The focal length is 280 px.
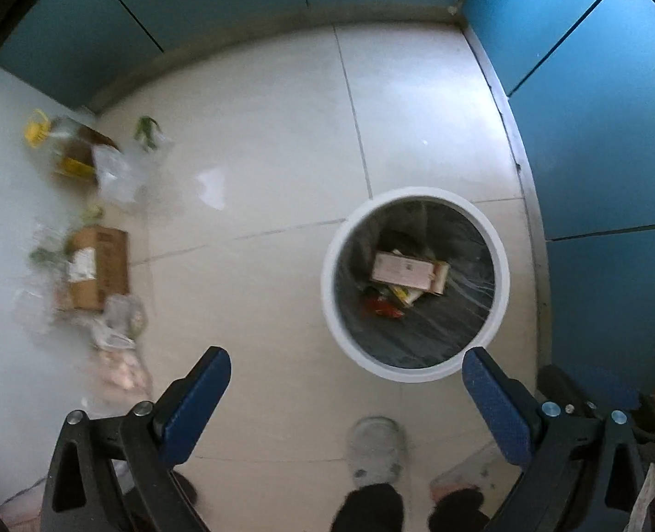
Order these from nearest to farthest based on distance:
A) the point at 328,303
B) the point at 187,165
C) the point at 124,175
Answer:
1. the point at 328,303
2. the point at 124,175
3. the point at 187,165

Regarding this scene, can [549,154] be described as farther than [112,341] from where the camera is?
No

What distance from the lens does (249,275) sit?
2.031 ft

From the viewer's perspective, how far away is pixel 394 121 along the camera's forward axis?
0.59 metres

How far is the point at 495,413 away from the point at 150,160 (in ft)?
2.82

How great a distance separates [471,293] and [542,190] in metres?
0.31

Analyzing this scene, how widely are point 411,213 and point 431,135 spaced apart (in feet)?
1.04

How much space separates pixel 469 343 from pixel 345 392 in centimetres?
36.3

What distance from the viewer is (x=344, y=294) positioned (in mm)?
389

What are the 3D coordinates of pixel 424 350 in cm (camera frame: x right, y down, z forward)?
(14.5, 12.8, 38.3)

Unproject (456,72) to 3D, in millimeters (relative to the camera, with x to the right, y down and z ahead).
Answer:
(348, -538, 563)

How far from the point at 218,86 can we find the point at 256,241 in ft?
1.58

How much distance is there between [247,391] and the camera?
0.62 metres

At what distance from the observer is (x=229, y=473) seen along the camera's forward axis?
24.83 inches

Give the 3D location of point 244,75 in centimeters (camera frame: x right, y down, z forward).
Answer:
(-24.1, -53.4, 61.8)

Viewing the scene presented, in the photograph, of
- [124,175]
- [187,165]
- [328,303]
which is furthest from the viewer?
[187,165]

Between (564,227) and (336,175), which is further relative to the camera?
(336,175)

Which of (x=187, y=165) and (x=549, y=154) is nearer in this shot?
(x=549, y=154)

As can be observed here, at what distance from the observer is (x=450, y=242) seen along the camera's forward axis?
0.42 meters

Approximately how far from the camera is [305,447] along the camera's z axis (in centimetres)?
61.3

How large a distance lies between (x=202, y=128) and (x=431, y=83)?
62.1cm

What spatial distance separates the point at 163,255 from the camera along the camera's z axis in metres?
0.64

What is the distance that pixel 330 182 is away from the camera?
0.60 m
